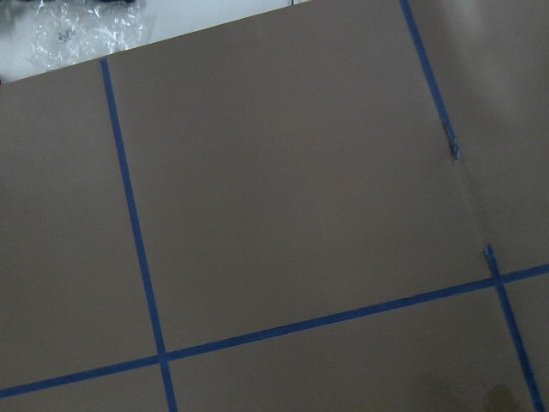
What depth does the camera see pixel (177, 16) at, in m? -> 0.626 m
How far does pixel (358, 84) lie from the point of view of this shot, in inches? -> 19.6 in
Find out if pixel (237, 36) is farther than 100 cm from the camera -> no
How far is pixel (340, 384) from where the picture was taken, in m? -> 0.456 m
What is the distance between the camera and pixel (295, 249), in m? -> 0.479 m
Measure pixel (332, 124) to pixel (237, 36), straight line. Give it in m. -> 0.170 m
